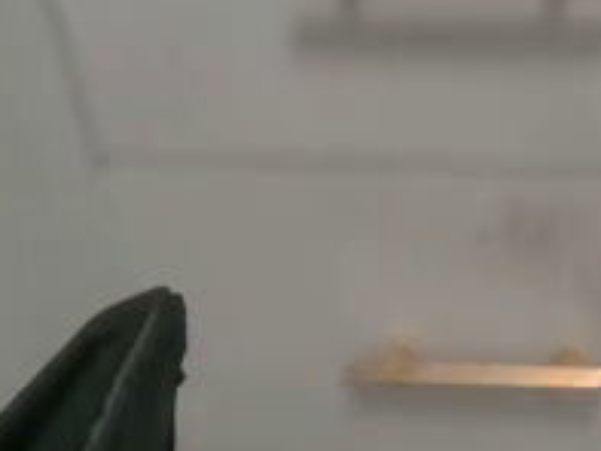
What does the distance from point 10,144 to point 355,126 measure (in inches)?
7.45

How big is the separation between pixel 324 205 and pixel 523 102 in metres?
0.123

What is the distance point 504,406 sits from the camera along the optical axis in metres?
0.584

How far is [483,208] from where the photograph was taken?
505 mm

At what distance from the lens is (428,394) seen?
0.594m

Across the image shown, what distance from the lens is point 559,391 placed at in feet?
1.844

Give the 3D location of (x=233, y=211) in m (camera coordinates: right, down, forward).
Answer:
(-0.033, -0.006, 0.553)

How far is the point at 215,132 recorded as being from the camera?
52.7cm

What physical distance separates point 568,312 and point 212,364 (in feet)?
0.741

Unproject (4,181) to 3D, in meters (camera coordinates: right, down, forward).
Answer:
(-0.155, -0.022, 0.589)

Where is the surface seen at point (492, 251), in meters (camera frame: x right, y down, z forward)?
(0.100, 0.013, 0.518)

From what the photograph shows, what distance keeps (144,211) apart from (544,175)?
8.62 inches

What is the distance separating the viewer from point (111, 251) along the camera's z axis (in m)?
0.598

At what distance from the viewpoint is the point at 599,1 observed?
0.427 metres

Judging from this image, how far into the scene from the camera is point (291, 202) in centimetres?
53.9

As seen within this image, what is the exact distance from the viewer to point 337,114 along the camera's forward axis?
1.636 ft

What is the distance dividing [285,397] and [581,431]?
0.605 feet

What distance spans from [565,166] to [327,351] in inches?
7.61
